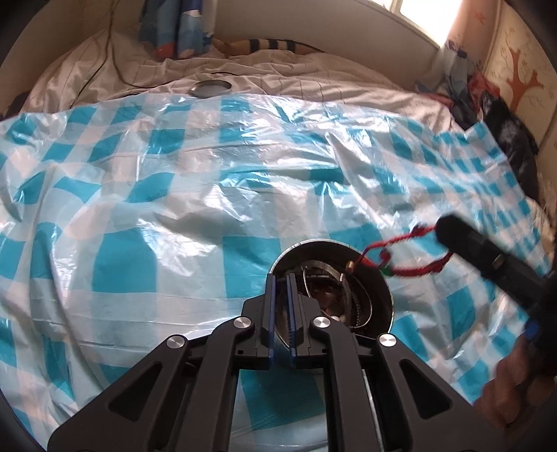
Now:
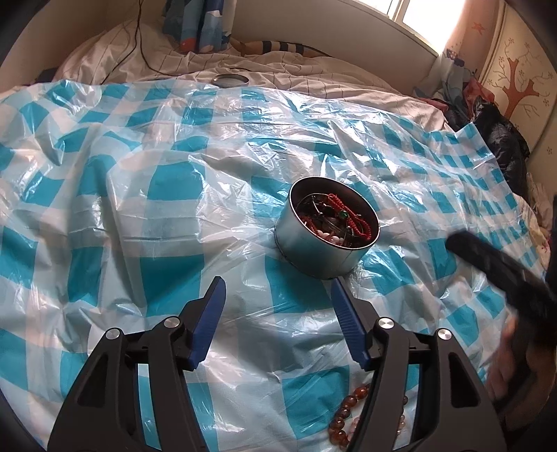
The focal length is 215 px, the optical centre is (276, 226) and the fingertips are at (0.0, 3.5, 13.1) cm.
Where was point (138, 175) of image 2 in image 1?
[84, 249]
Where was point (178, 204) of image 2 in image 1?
[126, 299]
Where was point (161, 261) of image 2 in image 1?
[119, 369]
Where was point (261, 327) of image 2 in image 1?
[239, 446]
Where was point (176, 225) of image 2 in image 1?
[126, 330]
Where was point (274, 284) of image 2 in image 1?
[250, 399]
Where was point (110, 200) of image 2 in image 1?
[57, 290]
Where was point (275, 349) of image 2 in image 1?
out of view
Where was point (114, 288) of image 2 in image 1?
[85, 387]
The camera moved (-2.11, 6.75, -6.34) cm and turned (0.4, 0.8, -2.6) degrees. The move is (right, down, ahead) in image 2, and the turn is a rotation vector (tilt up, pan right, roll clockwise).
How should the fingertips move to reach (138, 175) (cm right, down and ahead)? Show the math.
Match in image 1: (84, 249)
Lens distortion: too large to triangulate
Depth by eye ~ 18.4 cm
Right of the camera ~ -14.3 cm
Down from the camera ~ -5.3 cm
Offset = (right, down, depth) - fingertips = (-14.3, -5.3, 18.4) - (0.0, 3.5, 13.1) = (-14.3, -8.8, 5.3) cm
Would closing now pinch that exact spot? no
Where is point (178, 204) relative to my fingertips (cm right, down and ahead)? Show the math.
Match in image 1: (126, 299)
Lens distortion: too large to triangulate
Depth by eye ~ 18.0 cm
Right of the camera ~ -8.9 cm
Down from the camera ~ -2.0 cm
Offset = (right, down, depth) - fingertips = (-8.9, -2.0, 18.0) - (0.0, 3.5, 13.1) = (-8.9, -5.5, 4.9) cm
Would closing now pinch that exact spot? no
